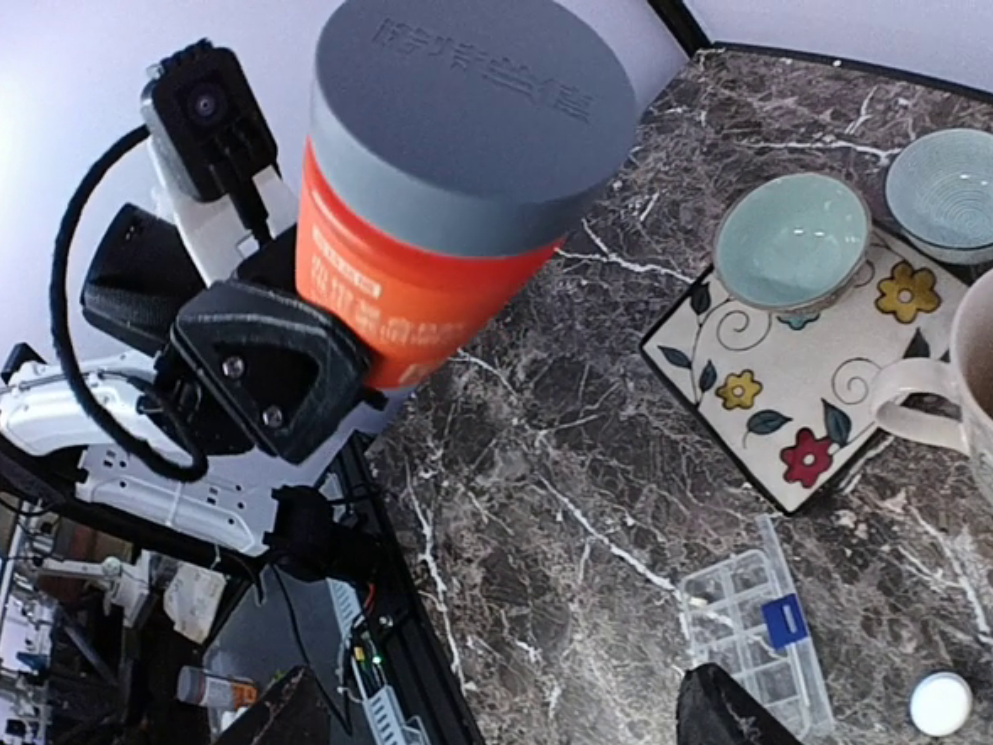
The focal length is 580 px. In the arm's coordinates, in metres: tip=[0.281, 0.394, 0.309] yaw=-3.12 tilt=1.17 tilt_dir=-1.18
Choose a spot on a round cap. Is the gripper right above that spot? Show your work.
Round cap: at (943, 695)
Spot straight below the gripper: (827, 696)
Error right in the picture: about 0.071 m
Error up in the picture: about -0.016 m
Picture right, in the arm's axes = (cos(yaw), sin(yaw)) = (cos(-3.12), sin(-3.12)) = (-1.000, -0.022)
Picture up, in the arm's axes = (-sin(yaw), cos(yaw)) = (0.022, -1.000)
Move = error right * picture right + error up * picture up = 0.071 * (-1.000, -0.022) + (-0.016) * (0.022, -1.000) = (-0.071, 0.014) m
Target = tip + move = (0.281, 0.394) + (-0.071, 0.014) = (0.210, 0.408) m
Distance to move = sqrt((-0.071)^2 + 0.014^2) = 0.072 m
Lined up (within 0.02 m)? 0.072 >= 0.02, so no
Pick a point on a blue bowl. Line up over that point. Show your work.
Blue bowl: at (961, 184)
Spot straight below the gripper: (827, 696)
Error right in the picture: about 0.210 m
Error up in the picture: about 0.293 m
Picture right, in the arm's axes = (cos(yaw), sin(yaw)) = (cos(-3.12), sin(-3.12)) = (-1.000, -0.022)
Picture up, in the arm's axes = (-sin(yaw), cos(yaw)) = (0.022, -1.000)
Move = error right * picture right + error up * picture up = 0.210 * (-1.000, -0.022) + 0.293 * (0.022, -1.000) = (-0.204, -0.298) m
Target = tip + move = (0.281, 0.394) + (-0.204, -0.298) = (0.077, 0.096) m
Distance to move = sqrt((-0.204)^2 + (-0.298)^2) = 0.361 m
Lined up already (within 0.02 m)? 0.361 >= 0.02, so no
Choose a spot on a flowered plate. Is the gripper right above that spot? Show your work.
Flowered plate: at (778, 386)
Spot straight below the gripper: (827, 696)
Error right in the picture: about 0.014 m, ignoring height (the point only appears left of the landing spot because of the viewpoint)
Error up in the picture: about 0.216 m
Picture right, in the arm's axes = (cos(yaw), sin(yaw)) = (cos(-3.12), sin(-3.12)) = (-1.000, -0.022)
Picture up, in the arm's axes = (-sin(yaw), cos(yaw)) = (0.022, -1.000)
Move = error right * picture right + error up * picture up = 0.014 * (-1.000, -0.022) + 0.216 * (0.022, -1.000) = (-0.009, -0.216) m
Target = tip + move = (0.281, 0.394) + (-0.009, -0.216) = (0.272, 0.178) m
Distance to move = sqrt((-0.009)^2 + (-0.216)^2) = 0.216 m
Lined up (within 0.02 m)? 0.216 >= 0.02, so no
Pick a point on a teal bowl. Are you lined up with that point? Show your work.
Teal bowl: at (793, 240)
Spot straight below the gripper: (827, 696)
Error right in the picture: about 0.069 m, ignoring height (the point only appears left of the landing spot because of the viewpoint)
Error up in the picture: about 0.307 m
Picture right, in the arm's axes = (cos(yaw), sin(yaw)) = (cos(-3.12), sin(-3.12)) = (-1.000, -0.022)
Picture up, in the arm's axes = (-sin(yaw), cos(yaw)) = (0.022, -1.000)
Move = error right * picture right + error up * picture up = 0.069 * (-1.000, -0.022) + 0.307 * (0.022, -1.000) = (-0.062, -0.309) m
Target = tip + move = (0.281, 0.394) + (-0.062, -0.309) = (0.219, 0.085) m
Distance to move = sqrt((-0.062)^2 + (-0.309)^2) = 0.315 m
Lined up (within 0.02 m)? 0.315 >= 0.02, so no
